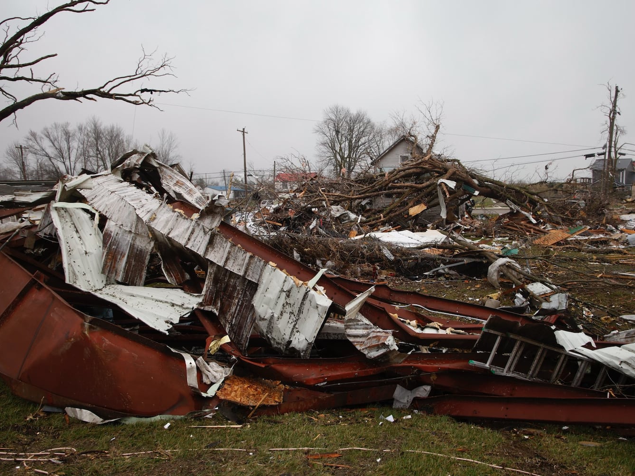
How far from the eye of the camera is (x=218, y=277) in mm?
3602

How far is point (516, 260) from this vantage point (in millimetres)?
8809

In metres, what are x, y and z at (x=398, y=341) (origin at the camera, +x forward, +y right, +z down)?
(3.80, 0.80, 1.02)

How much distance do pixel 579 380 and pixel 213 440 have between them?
299cm

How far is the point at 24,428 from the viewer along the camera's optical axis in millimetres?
2908

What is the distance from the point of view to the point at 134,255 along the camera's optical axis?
12.0 ft

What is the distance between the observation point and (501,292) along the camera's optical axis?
22.5ft

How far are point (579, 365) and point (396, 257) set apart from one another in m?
5.69

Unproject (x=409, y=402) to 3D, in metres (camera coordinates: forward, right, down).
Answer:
(3.45, 0.82, 1.47)

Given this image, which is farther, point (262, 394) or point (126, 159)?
point (126, 159)

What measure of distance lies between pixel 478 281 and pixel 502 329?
5.13 m

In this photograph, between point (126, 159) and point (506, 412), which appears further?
point (126, 159)

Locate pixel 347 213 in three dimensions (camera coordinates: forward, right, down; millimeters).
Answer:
(13240, 1009, -855)

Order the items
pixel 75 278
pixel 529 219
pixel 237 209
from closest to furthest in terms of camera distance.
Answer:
pixel 75 278, pixel 237 209, pixel 529 219

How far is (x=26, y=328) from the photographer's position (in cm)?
318

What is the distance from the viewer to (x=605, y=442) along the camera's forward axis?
2866 mm

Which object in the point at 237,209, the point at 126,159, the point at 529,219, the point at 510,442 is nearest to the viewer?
the point at 510,442

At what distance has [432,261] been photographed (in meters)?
8.79

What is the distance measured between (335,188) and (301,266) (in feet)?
35.6

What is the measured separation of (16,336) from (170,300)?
1.21m

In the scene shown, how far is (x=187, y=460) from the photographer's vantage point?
100 inches

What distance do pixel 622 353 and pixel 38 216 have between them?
735 centimetres

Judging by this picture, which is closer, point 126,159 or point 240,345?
point 240,345
